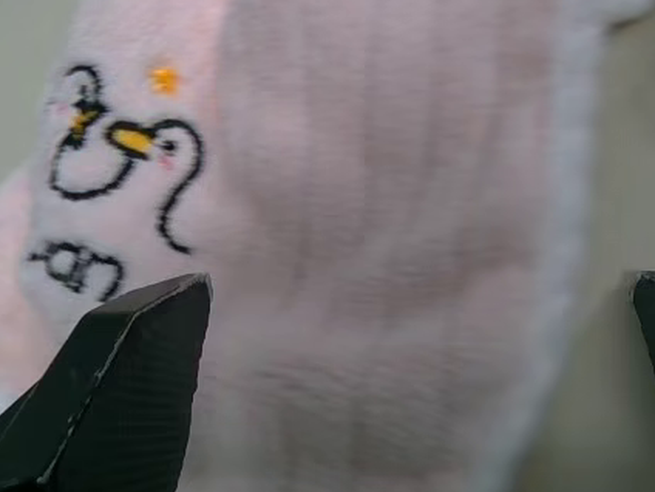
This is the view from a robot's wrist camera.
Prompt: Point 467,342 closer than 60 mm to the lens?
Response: No

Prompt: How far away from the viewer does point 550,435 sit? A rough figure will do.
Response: 91 mm

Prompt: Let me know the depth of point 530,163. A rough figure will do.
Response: 99 mm

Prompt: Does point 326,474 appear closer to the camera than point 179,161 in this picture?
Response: Yes

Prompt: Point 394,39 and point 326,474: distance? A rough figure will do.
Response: 74 mm

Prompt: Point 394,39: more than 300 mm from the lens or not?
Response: No

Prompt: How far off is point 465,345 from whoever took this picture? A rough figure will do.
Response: 97 mm

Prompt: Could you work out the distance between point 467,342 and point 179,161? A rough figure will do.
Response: 69 mm

